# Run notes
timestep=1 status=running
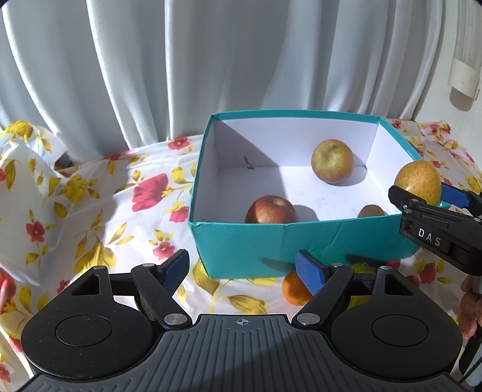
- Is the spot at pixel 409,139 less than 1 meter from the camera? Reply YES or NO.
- YES
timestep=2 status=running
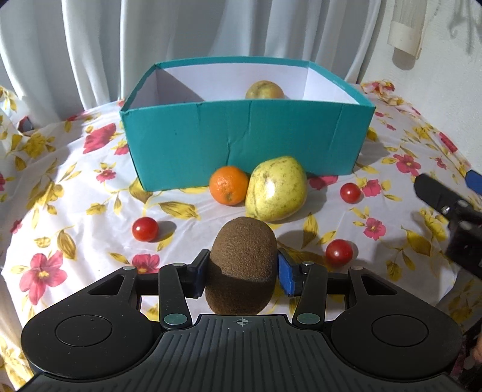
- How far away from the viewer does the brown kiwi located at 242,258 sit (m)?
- 0.119 meters
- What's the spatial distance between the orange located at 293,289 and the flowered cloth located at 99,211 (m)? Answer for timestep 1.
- 0.330 meters
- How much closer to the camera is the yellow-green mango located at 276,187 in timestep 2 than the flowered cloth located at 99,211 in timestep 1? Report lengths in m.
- 0.132 meters
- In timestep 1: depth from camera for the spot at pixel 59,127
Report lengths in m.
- 0.322 meters
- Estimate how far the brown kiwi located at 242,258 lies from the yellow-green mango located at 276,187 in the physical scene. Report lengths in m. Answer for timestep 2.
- 0.101 meters
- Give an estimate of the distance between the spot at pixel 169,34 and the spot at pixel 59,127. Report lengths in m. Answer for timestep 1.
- 0.277 meters
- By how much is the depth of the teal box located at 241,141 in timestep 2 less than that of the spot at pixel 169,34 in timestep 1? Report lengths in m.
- 0.049 meters
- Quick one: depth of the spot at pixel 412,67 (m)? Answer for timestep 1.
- 0.412 meters
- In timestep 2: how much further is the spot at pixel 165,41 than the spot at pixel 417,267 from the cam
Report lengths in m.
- 0.173 meters
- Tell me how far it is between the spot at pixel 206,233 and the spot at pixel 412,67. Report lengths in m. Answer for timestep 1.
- 0.694 meters
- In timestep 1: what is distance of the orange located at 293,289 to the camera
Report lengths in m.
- 0.211 meters
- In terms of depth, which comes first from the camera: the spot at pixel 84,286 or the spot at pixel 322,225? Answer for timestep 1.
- The spot at pixel 84,286
